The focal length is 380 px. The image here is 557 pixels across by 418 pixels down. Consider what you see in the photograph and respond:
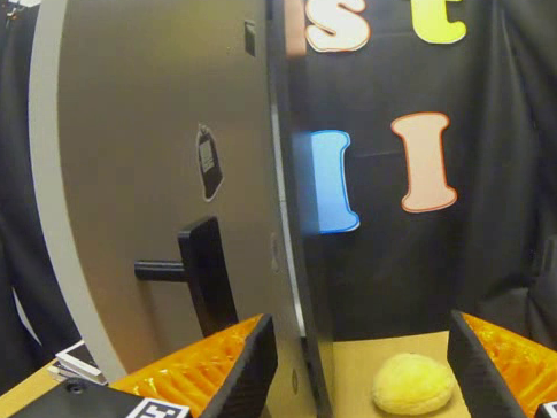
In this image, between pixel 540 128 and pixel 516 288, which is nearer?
pixel 540 128

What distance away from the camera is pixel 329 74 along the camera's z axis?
2.999ft

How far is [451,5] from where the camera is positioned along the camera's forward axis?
2.800 ft

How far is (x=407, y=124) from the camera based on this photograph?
0.915 m

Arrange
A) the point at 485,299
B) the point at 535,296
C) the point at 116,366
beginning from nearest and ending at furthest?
the point at 116,366 → the point at 535,296 → the point at 485,299

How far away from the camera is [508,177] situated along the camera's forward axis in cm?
84.6

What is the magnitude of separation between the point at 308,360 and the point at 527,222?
735 mm

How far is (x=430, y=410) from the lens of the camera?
0.544m

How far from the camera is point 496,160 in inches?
34.07

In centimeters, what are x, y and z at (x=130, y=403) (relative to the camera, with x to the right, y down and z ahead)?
(-4.3, 6.0, 8.0)

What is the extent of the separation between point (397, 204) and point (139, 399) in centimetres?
93.4

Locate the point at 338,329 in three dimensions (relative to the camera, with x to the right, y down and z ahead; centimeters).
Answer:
(15.7, 39.8, 100.5)

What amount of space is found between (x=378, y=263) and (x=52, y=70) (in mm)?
959

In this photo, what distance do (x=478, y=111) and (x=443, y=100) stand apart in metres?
0.112

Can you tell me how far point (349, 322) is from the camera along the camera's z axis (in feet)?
3.284

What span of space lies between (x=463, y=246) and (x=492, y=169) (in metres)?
0.265

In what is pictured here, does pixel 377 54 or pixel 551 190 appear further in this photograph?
pixel 377 54

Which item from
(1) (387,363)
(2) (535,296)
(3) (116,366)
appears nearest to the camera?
(3) (116,366)

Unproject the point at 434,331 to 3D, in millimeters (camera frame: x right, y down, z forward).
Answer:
(453, 441, 996)

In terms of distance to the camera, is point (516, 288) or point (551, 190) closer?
point (551, 190)

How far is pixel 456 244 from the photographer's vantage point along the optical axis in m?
0.946

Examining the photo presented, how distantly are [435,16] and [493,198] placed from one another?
638 millimetres

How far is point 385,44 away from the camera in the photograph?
895 millimetres
